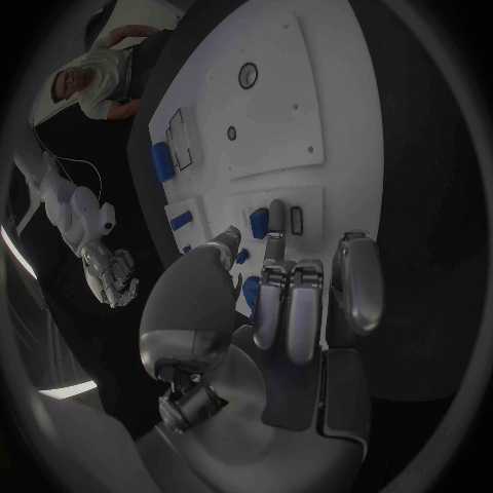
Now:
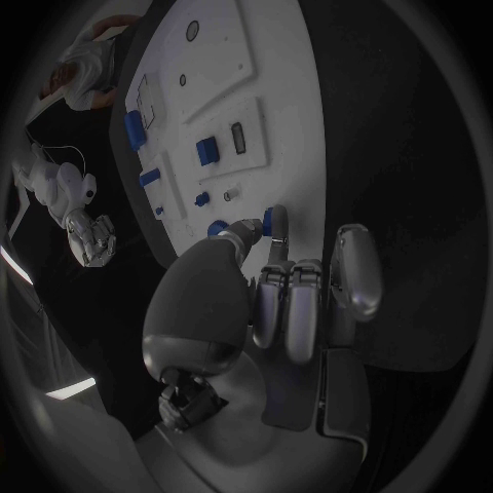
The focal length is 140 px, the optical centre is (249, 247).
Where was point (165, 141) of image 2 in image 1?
[200, 186]
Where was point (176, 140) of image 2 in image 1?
[214, 190]
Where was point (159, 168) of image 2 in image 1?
[192, 212]
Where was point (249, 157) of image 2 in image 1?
[304, 240]
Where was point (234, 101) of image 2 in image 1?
[294, 177]
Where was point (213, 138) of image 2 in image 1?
[267, 211]
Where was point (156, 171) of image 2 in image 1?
[188, 214]
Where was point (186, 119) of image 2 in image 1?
[233, 178]
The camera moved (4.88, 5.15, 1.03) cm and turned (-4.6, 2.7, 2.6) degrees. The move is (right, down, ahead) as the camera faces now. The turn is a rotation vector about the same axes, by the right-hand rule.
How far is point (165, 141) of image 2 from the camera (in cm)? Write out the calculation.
In image 1: (200, 186)
Lens distortion: too large to triangulate
Estimated depth ≈ 18.0 cm
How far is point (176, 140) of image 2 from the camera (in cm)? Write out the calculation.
In image 1: (214, 190)
Lens distortion: too large to triangulate
Estimated depth ≈ 16.9 cm
